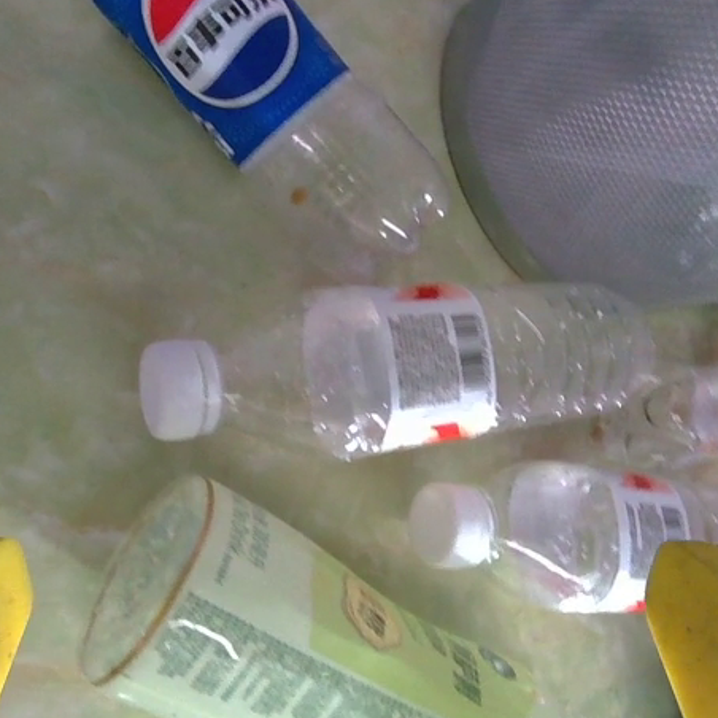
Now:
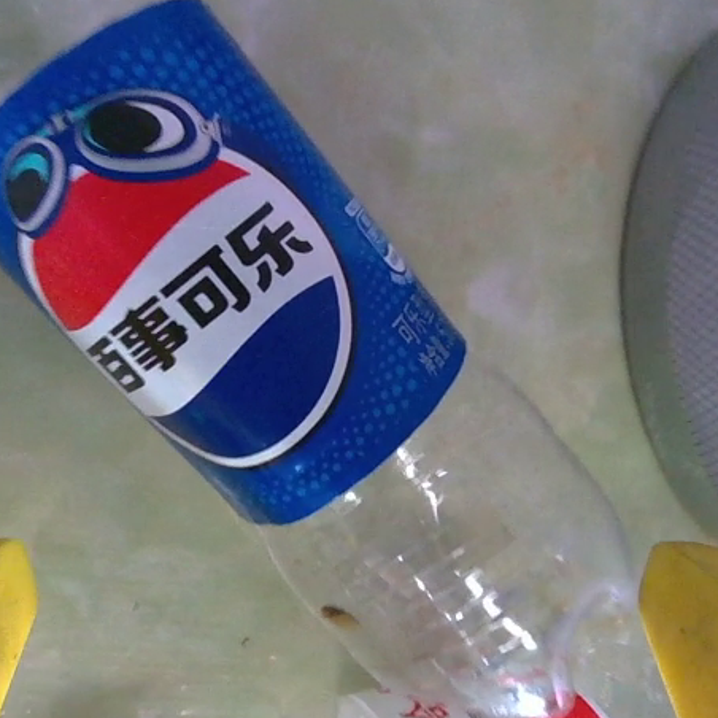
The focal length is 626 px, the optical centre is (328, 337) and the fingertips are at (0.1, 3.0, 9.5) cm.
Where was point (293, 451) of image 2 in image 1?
[268, 96]
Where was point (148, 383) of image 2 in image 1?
[204, 62]
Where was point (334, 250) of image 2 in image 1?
[285, 3]
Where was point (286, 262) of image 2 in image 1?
[265, 2]
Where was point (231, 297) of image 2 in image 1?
[242, 13]
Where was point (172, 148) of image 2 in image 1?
out of view
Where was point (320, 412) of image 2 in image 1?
[282, 75]
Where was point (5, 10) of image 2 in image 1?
out of view
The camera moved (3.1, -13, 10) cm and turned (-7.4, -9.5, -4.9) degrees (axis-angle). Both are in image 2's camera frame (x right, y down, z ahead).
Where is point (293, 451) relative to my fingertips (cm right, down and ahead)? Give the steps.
Match in image 1: (268, 96)
Lens distortion: small
Without the rotation = (268, 96) rotated by (7.4, 9.5, 4.9) degrees = (397, -3)
Parallax in y = -3 - 451 = -454 px
Pixels from centre = -3 - 337 = -340 px
Depth = (focal length · move down - pixels from centre · move ahead) / parallax = (626 · (-13) - (-340) · 10) / (-454) = (-8138 - (-3400)) / (-454) = -4738 / (-454) = 10.4 cm
Right of the camera = (x - centre x) · depth / focal length = (293 - 328) · 10.4 / 626 = -0.6 cm
Down from the camera = (y - centre y) · depth / focal length = (451 - 337) · 10.4 / 626 = 1.9 cm
From the fingertips = (right, down, depth) - fingertips = (-0.6, 1.9, 10.4) - (0.1, 3.0, 9.5) = (-0.7, -1.1, 0.9) cm
Between the fingers? maybe
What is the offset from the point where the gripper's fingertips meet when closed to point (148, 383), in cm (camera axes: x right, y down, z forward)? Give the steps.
Match in image 1: (204, 62)
Lens distortion: small
Without the rotation = (204, 62) rotated by (7.4, 9.5, 4.9) degrees = (333, -41)
Parallax in y = -41 - 383 = -424 px
Pixels from centre = -41 - 337 = -378 px
Depth = (focal length · move down - pixels from centre · move ahead) / parallax = (626 · (-13) - (-378) · 10) / (-424) = (-8138 - (-3780)) / (-424) = -4358 / (-424) = 10.3 cm
Right of the camera = (x - centre x) · depth / focal length = (148 - 328) · 10.3 / 626 = -3.0 cm
Down from the camera = (y - centre y) · depth / focal length = (383 - 337) · 10.3 / 626 = 0.8 cm
From the fingertips = (right, down, depth) - fingertips = (-3.0, 0.8, 10.3) - (0.1, 3.0, 9.5) = (-3.1, -2.2, 0.8) cm
Between the fingers? no
